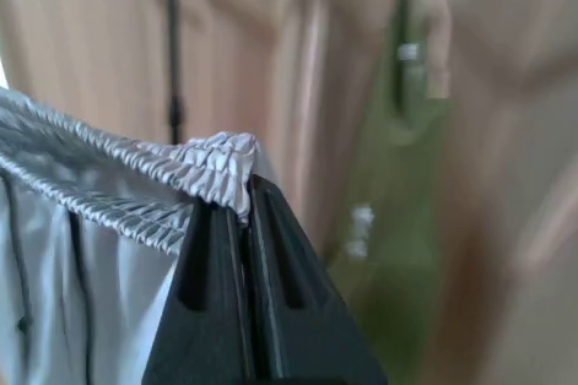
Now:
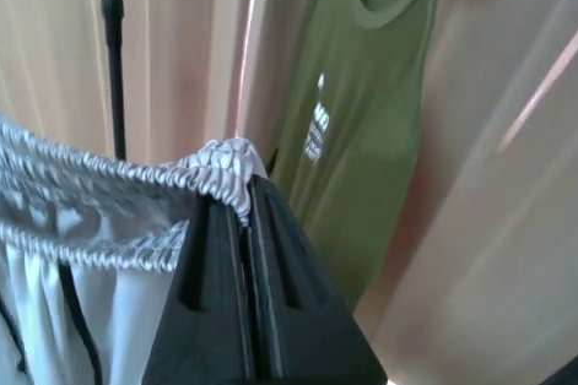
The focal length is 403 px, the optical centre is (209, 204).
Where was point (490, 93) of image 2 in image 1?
[552, 188]
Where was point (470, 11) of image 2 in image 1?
[517, 112]
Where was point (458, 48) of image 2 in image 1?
[510, 146]
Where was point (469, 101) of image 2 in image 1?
[530, 196]
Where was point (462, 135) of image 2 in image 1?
[527, 230]
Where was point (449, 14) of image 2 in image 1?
[496, 115]
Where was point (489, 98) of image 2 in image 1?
[552, 193]
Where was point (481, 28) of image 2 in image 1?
[532, 127]
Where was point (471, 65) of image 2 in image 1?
[527, 161]
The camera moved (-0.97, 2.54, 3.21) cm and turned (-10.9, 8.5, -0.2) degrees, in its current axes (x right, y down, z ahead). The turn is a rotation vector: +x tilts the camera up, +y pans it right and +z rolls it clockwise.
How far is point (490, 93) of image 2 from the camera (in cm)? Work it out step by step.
Match in image 1: (552, 188)
Lens distortion: small
Without the rotation = (552, 188) rotated by (10.9, -8.5, 0.2) degrees = (467, 116)
Shift in x = 467 - 490 = -23 px
Pixels from centre = 467 - 209 = 258 px
Depth = (focal length * move right - pixels from centre * move ahead) / shift = (403 * (-0.97) - 258 * 3.21) / (-23) = (-390.91 - 828.18) / (-23) = -1219.09 / (-23) = 53.0 cm
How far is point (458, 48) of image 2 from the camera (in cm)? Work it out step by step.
Match in image 1: (510, 146)
Lens distortion: small
Without the rotation = (510, 146) rotated by (10.9, -8.5, 0.2) degrees = (436, 75)
Shift in y = 75 - 48 = 27 px
Pixels from centre = 75 - 204 = -129 px
Depth = (focal length * move down - pixels from centre * move ahead) / shift = (403 * 2.54 - (-129) * 3.21) / 27 = (1023.62 - (-414.09)) / 27 = 1437.71 / 27 = 53.2 cm
